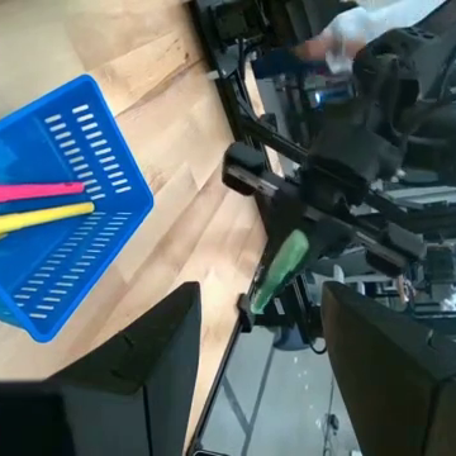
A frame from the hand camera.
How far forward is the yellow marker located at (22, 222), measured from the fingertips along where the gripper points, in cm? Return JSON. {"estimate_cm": 16.8}
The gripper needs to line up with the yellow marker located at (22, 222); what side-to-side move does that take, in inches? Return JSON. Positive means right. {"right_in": -6.0}
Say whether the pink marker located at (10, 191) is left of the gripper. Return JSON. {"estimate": true}
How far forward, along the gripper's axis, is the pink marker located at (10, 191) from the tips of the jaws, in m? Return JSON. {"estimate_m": 0.167}
